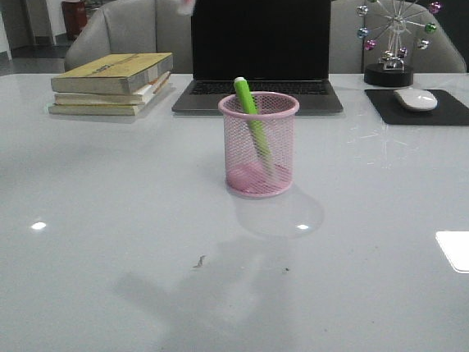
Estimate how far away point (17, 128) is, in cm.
66.5
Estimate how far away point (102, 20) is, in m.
1.21
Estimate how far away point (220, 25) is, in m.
0.87
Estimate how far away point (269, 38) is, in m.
0.87
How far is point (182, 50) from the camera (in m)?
1.24
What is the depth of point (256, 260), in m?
0.36
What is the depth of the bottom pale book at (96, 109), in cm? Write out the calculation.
Real span ≈ 16.7 cm
Endpoints: (49, 111), (143, 107)
Span in the image = √((143 - 49)² + (111 - 107)²) = 94 px
Focal length ≈ 400 px
Distance from the camera = focal length × real span / span in the image = 400 × 16.7 / 94 = 71.1 cm
